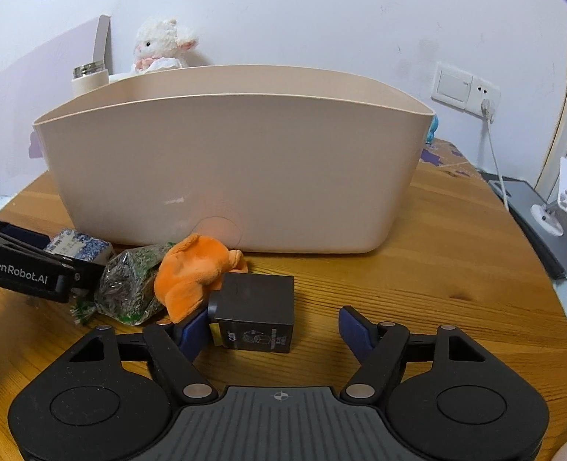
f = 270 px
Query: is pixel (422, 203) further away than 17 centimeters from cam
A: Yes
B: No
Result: A: Yes
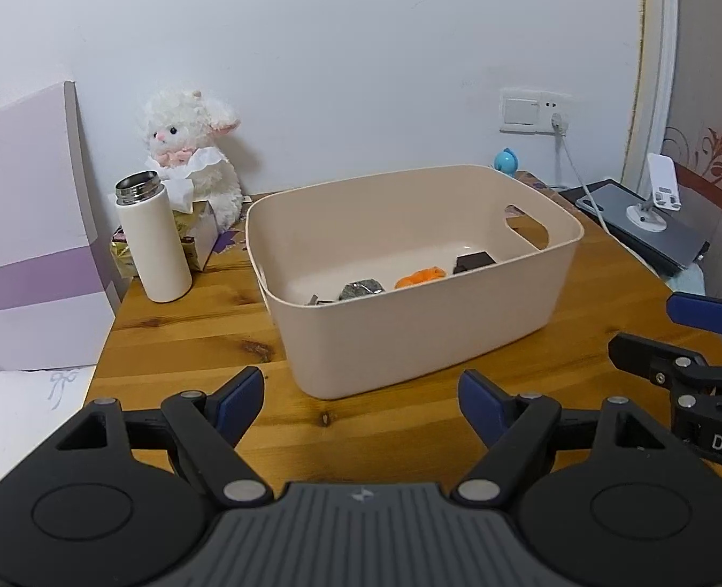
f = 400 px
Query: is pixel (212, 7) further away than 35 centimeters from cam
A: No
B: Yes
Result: B: Yes
